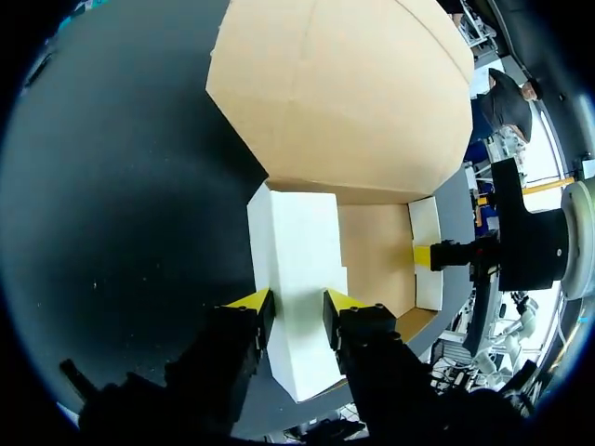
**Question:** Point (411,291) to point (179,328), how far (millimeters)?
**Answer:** 241mm

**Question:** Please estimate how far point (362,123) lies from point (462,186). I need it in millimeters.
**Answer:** 485mm

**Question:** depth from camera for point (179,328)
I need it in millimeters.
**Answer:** 97mm

